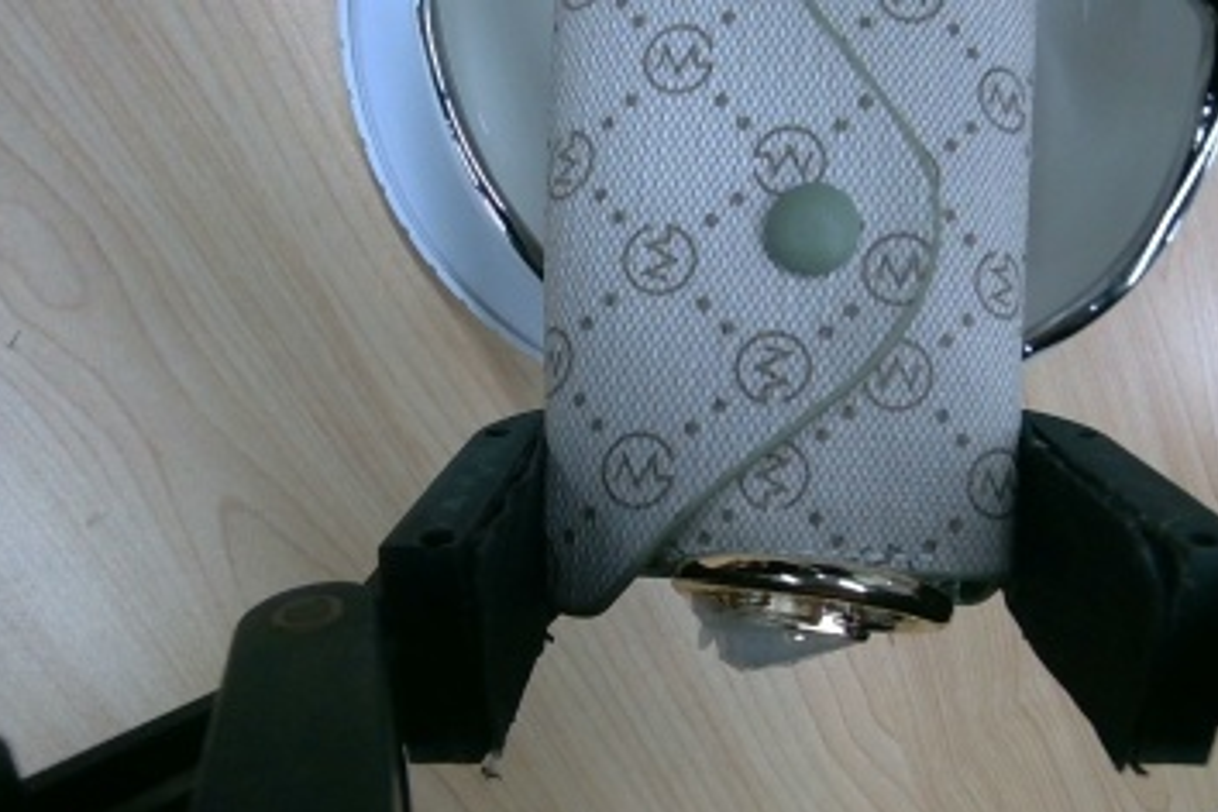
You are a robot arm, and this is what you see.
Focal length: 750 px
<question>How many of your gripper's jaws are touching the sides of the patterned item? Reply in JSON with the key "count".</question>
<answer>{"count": 2}</answer>
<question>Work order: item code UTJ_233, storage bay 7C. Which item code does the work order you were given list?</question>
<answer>The work order lists item code UTJ_233.</answer>
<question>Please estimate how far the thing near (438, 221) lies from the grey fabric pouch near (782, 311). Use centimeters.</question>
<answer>~11.6 centimeters</answer>
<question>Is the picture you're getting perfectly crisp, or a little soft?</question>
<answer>The picture is a little soft, with fine details slightly blurred.</answer>
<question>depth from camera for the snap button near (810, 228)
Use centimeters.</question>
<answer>8.0 centimeters, roughly.</answer>
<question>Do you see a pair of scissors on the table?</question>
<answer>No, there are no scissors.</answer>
